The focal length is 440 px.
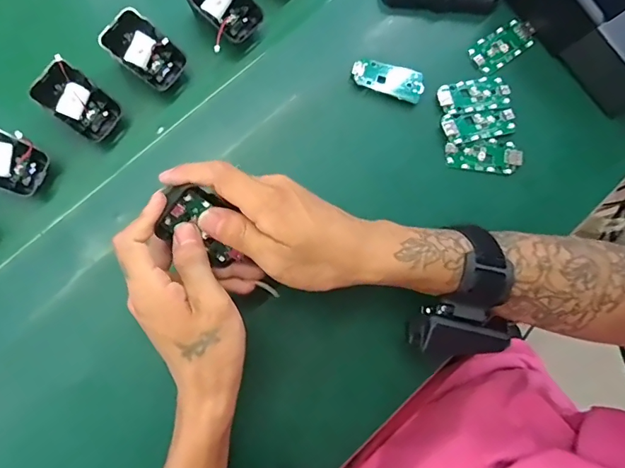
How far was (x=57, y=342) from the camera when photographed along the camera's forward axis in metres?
0.424

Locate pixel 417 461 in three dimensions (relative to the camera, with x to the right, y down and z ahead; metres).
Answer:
(0.089, 0.201, 0.424)

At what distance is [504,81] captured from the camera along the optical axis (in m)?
0.416

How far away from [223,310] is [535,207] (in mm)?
281

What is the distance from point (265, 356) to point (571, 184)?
0.302 metres

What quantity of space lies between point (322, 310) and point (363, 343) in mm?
40

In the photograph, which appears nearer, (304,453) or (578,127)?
(304,453)

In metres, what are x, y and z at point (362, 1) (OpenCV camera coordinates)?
(0.045, -0.221, 0.413)

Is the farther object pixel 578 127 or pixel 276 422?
pixel 578 127

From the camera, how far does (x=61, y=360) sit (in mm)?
425

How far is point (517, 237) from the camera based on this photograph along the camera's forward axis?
35.1 cm

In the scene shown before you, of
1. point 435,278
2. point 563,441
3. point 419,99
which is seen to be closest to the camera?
point 435,278

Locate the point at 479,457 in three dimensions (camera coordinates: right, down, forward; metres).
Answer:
(0.140, 0.190, 0.417)

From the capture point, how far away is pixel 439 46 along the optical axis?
0.415 metres

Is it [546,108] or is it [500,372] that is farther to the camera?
[500,372]

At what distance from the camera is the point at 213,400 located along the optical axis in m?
0.279

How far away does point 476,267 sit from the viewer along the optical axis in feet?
1.057

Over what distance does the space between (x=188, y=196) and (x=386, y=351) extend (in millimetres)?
201

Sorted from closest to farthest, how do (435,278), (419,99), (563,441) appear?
(435,278) < (419,99) < (563,441)

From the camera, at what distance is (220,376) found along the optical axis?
0.921 feet

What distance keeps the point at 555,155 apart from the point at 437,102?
116mm

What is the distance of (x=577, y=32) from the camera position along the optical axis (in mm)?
397

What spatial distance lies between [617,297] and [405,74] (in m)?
0.235
